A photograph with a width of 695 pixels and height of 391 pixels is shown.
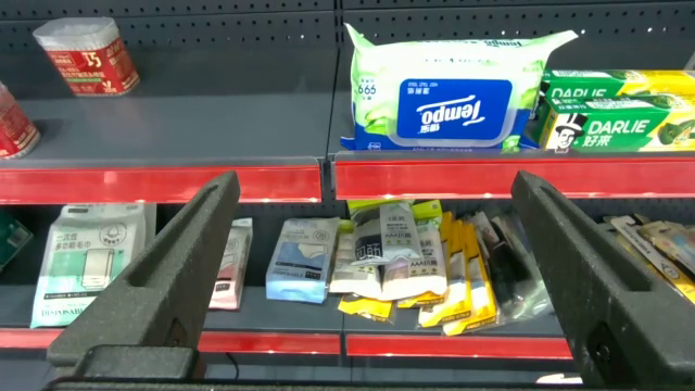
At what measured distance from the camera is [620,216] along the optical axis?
0.772 m

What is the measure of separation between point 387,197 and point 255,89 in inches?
9.72

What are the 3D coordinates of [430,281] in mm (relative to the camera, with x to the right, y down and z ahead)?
(149, 155, 630)

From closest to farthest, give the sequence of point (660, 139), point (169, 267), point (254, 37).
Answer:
point (169, 267) < point (660, 139) < point (254, 37)

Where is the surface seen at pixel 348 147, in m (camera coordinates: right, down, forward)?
(0.003, -0.046, 0.362)

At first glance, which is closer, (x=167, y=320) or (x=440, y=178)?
(x=167, y=320)

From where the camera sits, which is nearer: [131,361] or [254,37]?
[131,361]

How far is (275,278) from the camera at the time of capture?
2.239 ft

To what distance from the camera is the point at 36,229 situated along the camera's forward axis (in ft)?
2.749

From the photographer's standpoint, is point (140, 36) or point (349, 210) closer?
point (140, 36)

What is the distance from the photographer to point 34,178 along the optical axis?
1.265 feet

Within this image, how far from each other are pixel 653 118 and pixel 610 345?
34.4 centimetres

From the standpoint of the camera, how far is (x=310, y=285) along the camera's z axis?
67.3cm

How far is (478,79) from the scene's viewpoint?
0.953 ft

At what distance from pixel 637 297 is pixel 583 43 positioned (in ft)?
1.936

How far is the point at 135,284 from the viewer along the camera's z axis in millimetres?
82

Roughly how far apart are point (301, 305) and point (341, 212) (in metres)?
0.220

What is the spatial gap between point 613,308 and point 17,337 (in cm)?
95.6

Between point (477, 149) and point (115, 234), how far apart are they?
2.336 feet

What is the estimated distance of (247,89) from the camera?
1.569 ft

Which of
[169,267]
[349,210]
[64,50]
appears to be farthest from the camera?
[349,210]

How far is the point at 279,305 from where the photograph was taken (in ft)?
2.253

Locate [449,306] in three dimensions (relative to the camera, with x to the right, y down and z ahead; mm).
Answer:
(179, 197, 622)
